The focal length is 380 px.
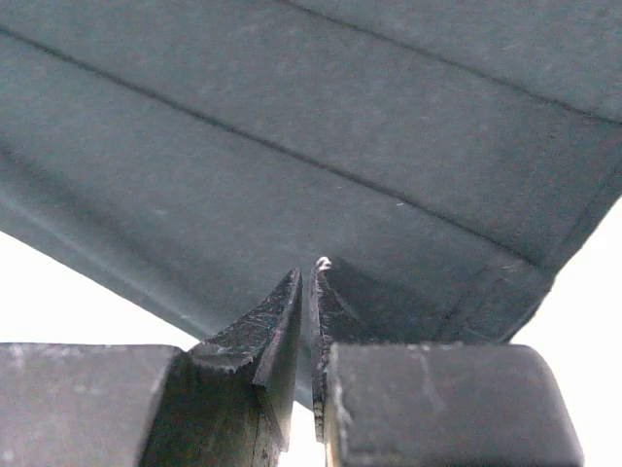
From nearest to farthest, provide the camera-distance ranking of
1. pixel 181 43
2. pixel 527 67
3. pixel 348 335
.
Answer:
pixel 348 335 < pixel 527 67 < pixel 181 43

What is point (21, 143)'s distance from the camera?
7.47 inches

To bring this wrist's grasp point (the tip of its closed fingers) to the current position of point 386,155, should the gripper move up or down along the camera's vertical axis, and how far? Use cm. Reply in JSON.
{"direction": "up", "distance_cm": 4.6}

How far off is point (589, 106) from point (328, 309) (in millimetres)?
99

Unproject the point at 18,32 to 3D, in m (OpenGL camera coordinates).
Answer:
(-0.133, 0.088, -0.169)

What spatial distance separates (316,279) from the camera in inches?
5.22

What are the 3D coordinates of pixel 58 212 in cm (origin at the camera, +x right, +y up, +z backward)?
(-13.2, 1.0, -19.2)

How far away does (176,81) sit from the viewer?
0.155 metres

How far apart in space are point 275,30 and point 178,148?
0.065 meters

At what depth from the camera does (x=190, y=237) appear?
181 millimetres

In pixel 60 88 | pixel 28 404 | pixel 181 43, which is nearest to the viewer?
pixel 28 404

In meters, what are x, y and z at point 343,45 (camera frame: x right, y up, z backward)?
(0.009, 0.064, -0.131)

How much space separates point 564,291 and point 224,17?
162mm

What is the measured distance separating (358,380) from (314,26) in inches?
5.14

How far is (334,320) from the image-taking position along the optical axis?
0.094 m

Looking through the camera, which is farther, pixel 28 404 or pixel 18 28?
pixel 18 28

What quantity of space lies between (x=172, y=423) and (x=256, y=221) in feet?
0.456

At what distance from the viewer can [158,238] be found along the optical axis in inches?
7.39

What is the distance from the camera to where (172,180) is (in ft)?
0.567

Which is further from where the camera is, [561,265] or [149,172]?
[149,172]

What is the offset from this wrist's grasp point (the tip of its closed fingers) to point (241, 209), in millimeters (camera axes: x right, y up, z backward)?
(-28, 28, -18)

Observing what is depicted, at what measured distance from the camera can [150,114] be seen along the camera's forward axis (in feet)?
0.539

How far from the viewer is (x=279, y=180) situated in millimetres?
157

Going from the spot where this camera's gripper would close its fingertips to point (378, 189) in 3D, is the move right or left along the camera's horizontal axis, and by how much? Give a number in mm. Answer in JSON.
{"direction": "right", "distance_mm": 28}

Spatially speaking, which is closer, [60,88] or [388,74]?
[388,74]

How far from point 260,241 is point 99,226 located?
0.298 ft

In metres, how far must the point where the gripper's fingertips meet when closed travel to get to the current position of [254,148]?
0.057
